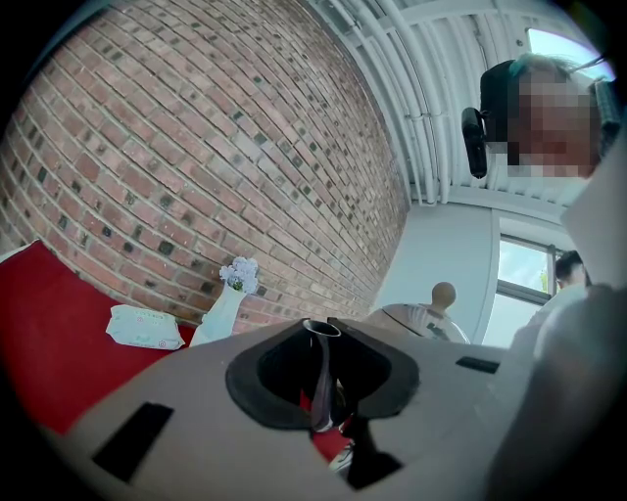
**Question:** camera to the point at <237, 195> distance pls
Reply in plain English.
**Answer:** 43.6 centimetres or so.

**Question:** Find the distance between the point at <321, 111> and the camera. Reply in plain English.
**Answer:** 56.0 centimetres.

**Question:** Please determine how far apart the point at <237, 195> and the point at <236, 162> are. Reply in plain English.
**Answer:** Best guess: 10.7 centimetres.

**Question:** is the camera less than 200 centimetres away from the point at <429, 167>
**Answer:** Yes.

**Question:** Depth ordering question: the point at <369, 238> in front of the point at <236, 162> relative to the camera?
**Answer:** No.

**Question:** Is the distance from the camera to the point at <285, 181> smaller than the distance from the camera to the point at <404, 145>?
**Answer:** Yes.

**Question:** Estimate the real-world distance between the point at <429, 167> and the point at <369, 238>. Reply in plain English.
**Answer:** Straight line: 94.5 centimetres.

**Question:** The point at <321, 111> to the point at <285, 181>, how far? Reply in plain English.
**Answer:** About 42.5 centimetres, straight-line.

